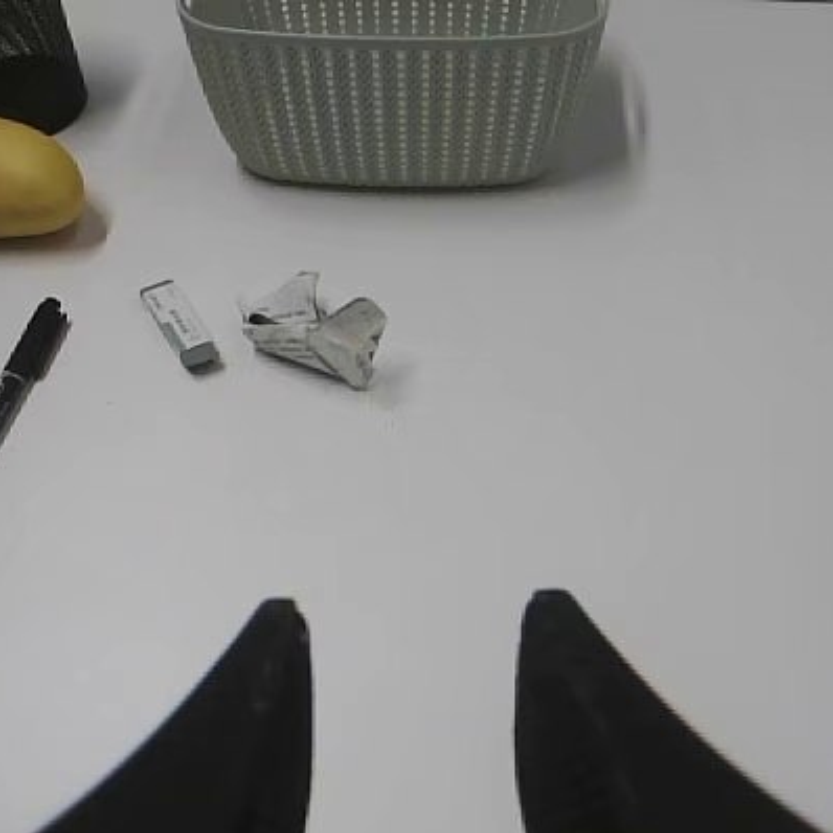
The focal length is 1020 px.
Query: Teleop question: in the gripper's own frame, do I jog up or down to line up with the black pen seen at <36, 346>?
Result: Down.
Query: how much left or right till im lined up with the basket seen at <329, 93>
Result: Left by 3.4 cm.
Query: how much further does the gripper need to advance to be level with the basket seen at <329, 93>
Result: 41.3 cm.
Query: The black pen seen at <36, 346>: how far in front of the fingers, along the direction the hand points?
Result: 34.2 cm.
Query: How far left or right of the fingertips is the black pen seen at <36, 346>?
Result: Left by 16.3 cm.
